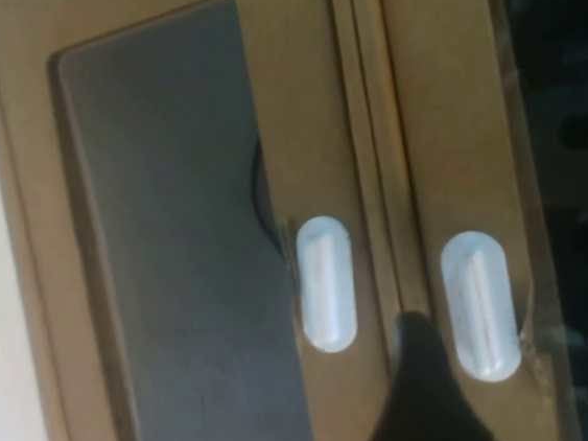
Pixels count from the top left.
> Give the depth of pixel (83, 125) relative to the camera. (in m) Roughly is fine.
around 0.22 meters
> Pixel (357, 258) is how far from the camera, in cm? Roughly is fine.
around 18 centimeters
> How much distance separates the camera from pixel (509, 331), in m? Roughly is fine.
around 0.16 meters
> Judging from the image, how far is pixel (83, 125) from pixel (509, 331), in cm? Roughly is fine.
around 15 centimeters
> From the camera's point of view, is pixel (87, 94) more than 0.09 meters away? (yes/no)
yes
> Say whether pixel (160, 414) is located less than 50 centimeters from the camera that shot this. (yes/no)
yes
